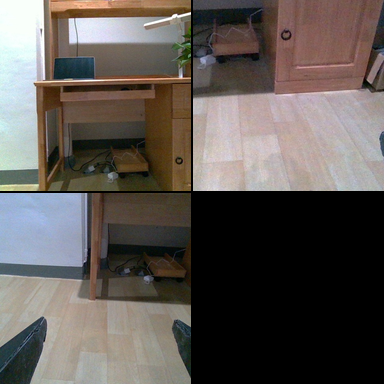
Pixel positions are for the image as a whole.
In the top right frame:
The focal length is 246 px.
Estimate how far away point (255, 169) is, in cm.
74.4
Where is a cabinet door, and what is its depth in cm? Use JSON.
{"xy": [326, 23], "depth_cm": 96.3}
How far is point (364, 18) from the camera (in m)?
0.960
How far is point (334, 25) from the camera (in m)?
0.968
